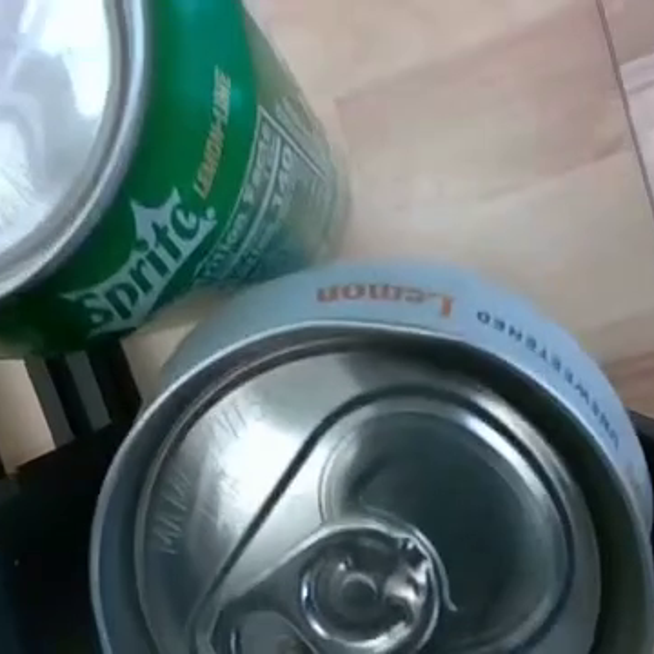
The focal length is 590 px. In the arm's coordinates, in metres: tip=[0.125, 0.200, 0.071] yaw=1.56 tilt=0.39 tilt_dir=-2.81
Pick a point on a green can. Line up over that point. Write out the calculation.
Green can: at (6, 155)
Where the gripper would land: (392, 435)
Offset right in the picture ≈ -0.034 m
Offset up in the picture ≈ 0.036 m
Picture right, in the arm's axes = (cos(yaw), sin(yaw)) = (cos(1.56), sin(1.56)) = (0.011, 1.000)
Picture up, in the arm's axes = (-sin(yaw), cos(yaw)) = (-1.000, 0.011)
Move = offset right · picture right + offset up · picture up = -0.034 · (0.011, 1.000) + 0.036 · (-1.000, 0.011) = (-0.036, -0.034) m
Target = tip + move = (0.125, 0.200) + (-0.036, -0.034) = (0.089, 0.166) m
Length of the move = √((-0.036)² + (-0.034)²) = 0.050 m
Lined up to begin with (within 0.02 m)? 0.050 ≥ 0.02, so no
